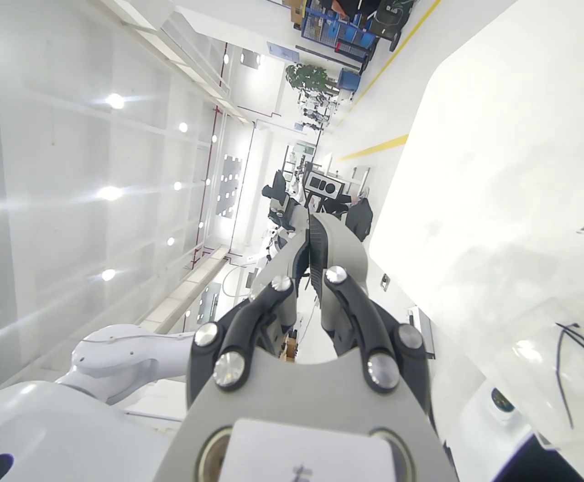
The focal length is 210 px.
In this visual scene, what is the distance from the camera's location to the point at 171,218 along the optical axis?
20.351ft

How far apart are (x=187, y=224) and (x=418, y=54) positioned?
23.980 feet

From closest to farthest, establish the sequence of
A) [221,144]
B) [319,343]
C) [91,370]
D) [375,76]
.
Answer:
[91,370] < [319,343] < [375,76] < [221,144]

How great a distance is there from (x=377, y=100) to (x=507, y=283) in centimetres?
366.5

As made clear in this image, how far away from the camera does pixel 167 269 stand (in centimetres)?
635.7

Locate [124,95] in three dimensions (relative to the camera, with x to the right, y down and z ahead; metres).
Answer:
(-3.871, -2.726, 4.257)

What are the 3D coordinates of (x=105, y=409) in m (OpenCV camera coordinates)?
(-0.298, 0.268, 0.294)

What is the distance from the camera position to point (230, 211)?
7.988 meters

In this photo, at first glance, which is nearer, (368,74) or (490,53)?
(490,53)

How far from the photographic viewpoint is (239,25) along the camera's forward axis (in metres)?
4.092

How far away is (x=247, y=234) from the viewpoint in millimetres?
8075

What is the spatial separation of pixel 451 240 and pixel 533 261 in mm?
127

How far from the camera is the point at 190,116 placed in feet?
20.250

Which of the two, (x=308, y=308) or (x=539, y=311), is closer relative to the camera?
(x=539, y=311)

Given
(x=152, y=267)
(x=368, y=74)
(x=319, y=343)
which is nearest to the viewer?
(x=319, y=343)

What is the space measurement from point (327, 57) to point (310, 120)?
270.7 cm

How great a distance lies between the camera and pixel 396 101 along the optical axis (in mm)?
2518

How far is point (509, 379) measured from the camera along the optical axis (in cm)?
23.8

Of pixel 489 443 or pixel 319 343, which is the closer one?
pixel 489 443

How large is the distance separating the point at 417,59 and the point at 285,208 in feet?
9.722

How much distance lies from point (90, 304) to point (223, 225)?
4.259m

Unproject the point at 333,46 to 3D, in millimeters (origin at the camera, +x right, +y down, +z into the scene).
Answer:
(488, -3701, 4201)

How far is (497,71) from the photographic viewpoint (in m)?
0.368
